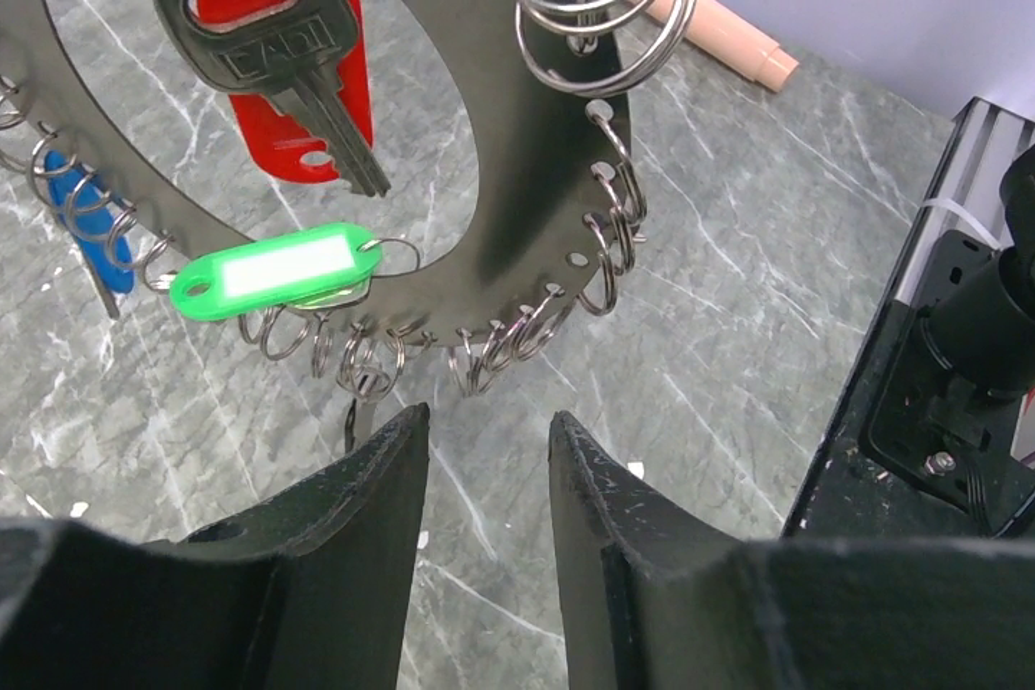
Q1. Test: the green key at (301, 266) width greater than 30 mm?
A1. no

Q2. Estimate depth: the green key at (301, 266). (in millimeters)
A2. 140 mm, roughly.

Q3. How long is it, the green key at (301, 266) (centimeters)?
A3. Maybe 4.8 cm.

